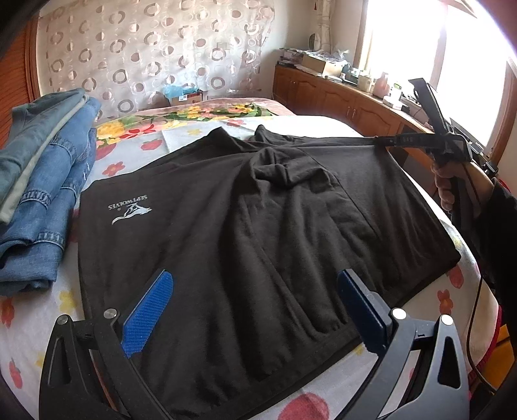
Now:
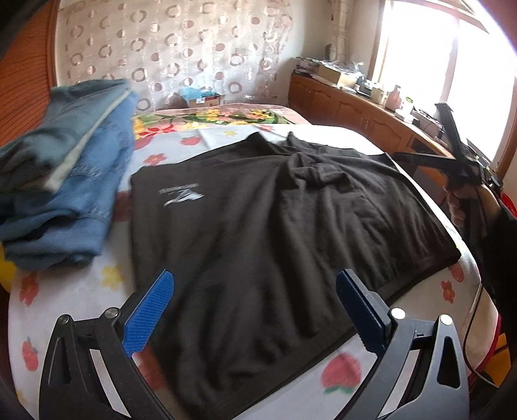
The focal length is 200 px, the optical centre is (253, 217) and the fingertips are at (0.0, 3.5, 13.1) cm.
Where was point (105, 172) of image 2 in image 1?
[55, 192]
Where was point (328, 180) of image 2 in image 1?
[298, 179]
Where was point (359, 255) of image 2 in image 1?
[333, 272]
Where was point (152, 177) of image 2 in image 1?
[101, 191]
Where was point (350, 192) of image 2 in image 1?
[327, 190]
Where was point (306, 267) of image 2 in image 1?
[259, 294]
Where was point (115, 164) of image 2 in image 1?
[68, 181]
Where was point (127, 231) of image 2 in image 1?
[77, 254]
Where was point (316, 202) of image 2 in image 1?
[282, 207]
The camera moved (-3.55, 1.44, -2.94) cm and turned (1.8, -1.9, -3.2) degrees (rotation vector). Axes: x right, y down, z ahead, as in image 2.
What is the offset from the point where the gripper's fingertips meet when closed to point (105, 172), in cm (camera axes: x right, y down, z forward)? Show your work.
Same point in image 1: (55, 192)
Lens distortion: too large to triangulate
Estimated depth ≈ 15.0 cm
Right of the camera ≈ -14.2 cm
Down from the camera ≈ -4.4 cm
Offset = (right, down, depth) − fingertips = (-14.2, -4.4, 15.0) − (0.0, 3.5, 13.1) = (-14.2, -7.9, 1.9) cm
Between the fingers? no
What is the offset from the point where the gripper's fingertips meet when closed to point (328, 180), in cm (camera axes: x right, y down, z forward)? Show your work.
Same point in image 1: (298, 179)
Lens distortion: too large to triangulate
Estimated depth ≈ 23.0 cm
Right of the camera ≈ 9.1 cm
Down from the camera ≈ -4.5 cm
Offset = (right, down, depth) − fingertips = (9.1, -4.5, 23.0) − (0.0, 3.5, 13.1) = (9.1, -8.0, 9.9) cm
Between the fingers? no
